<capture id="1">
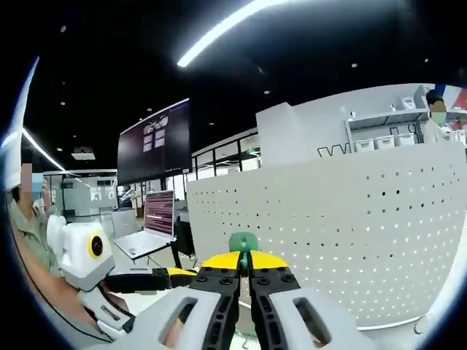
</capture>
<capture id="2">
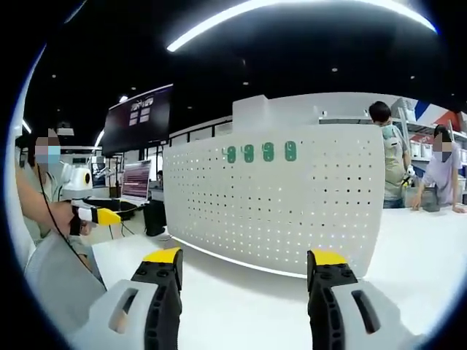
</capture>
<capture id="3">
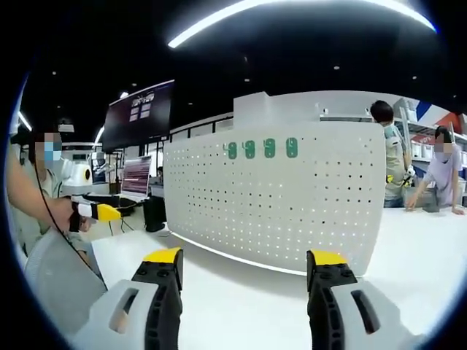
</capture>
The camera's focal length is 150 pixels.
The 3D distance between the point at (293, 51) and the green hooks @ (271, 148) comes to 234.6 cm.
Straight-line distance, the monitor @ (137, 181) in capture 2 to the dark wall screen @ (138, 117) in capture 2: 38.3 cm.
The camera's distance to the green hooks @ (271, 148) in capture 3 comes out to 34.8 cm.
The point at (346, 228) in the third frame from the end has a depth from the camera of 19.1 cm.
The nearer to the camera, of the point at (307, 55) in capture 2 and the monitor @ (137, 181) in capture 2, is the monitor @ (137, 181) in capture 2.
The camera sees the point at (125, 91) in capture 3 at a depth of 200.5 cm.
